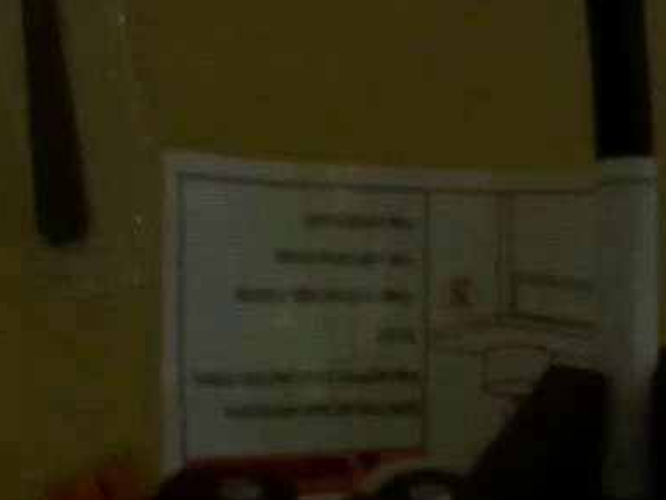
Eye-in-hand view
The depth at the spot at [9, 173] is fourteen inches.
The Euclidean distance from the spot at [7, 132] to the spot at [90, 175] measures one inch.
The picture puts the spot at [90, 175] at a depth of fourteen inches.
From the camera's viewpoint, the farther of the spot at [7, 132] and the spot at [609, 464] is the spot at [7, 132].
